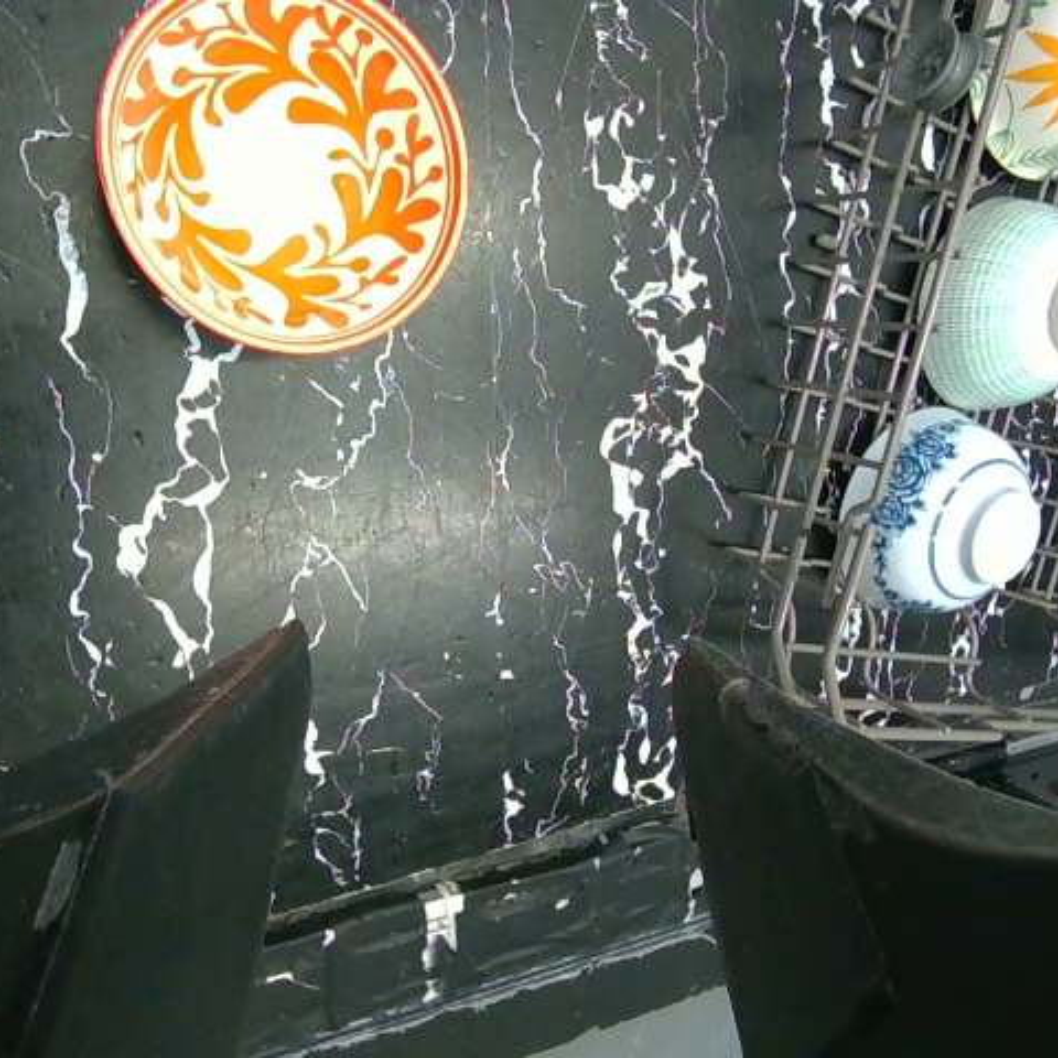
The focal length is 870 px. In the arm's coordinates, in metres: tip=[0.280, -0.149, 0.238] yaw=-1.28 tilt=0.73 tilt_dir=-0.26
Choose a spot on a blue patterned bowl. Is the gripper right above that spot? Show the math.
Blue patterned bowl: pixel (957, 519)
Going straight down, the gripper lands at: (260, 449)
Gap right in the picture ≈ 0.328 m
Gap up in the picture ≈ -0.048 m
Picture right, in the arm's axes = (cos(yaw), sin(yaw)) = (cos(-1.28), sin(-1.28)) = (0.287, -0.958)
Picture up, in the arm's axes = (-sin(yaw), cos(yaw)) = (0.958, 0.287)
Move = gap right * picture right + gap up * picture up = 0.328 * (0.287, -0.958) + (-0.048) * (0.958, 0.287) = (0.048, -0.328) m
Goal = tip + move = (0.280, -0.149) + (0.048, -0.328) = (0.328, -0.477) m
Distance to move = sqrt(0.048^2 + (-0.328)^2) = 0.331 m
Lined up (within 0.02 m)? 0.331 >= 0.02, so no
